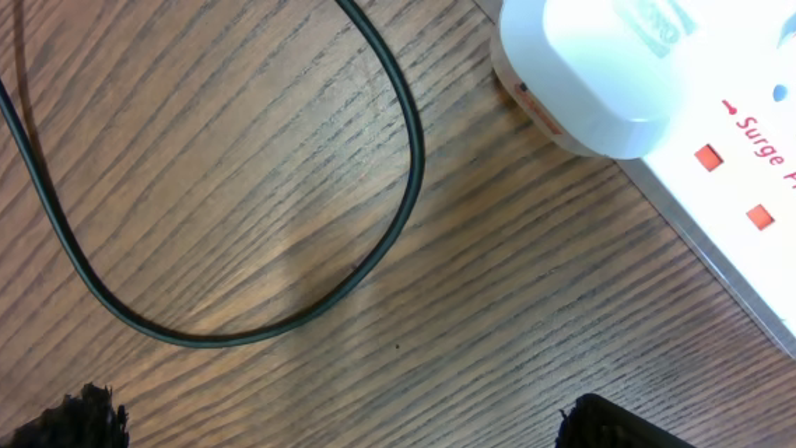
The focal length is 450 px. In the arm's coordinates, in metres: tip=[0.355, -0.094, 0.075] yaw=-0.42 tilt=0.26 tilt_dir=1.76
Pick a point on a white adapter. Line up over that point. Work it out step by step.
White adapter: pixel (656, 83)
Where the gripper would land: (385, 294)
Gap right in the picture ≈ 0.060 m
Gap up in the picture ≈ 0.069 m
Picture right, in the arm's axes = (cos(yaw), sin(yaw)) = (cos(-0.42), sin(-0.42)) = (0.913, -0.408)
Picture up, in the arm's axes = (-sin(yaw), cos(yaw)) = (0.408, 0.913)
Move = gap right × picture right + gap up × picture up = 0.060 × (0.913, -0.408) + 0.069 × (0.408, 0.913) = (0.083, 0.039) m
Goal = tip + move = (0.355, -0.094) + (0.083, 0.039) = (0.438, -0.055) m
Length of the move = √(0.083² + 0.039²) = 0.092 m
Lined up to begin with (within 0.02 m)? 0.092 ≥ 0.02, so no
